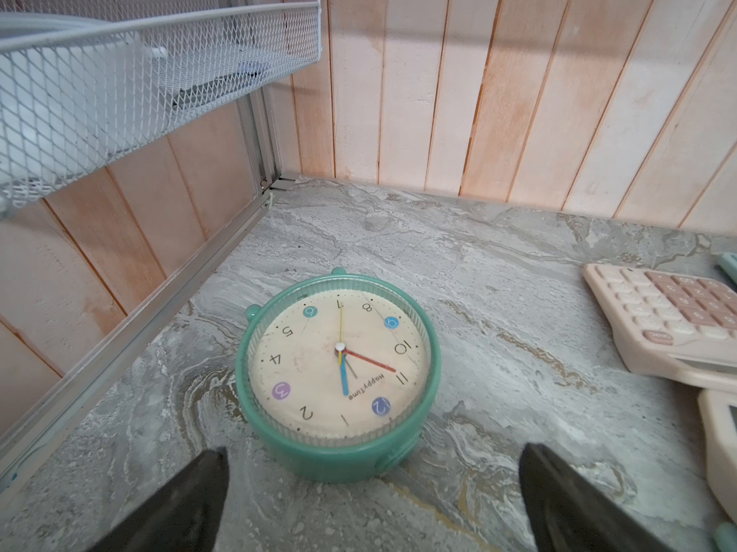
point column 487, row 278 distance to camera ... 0.285 metres
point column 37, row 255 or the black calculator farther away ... black calculator not visible
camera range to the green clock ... 0.172 metres
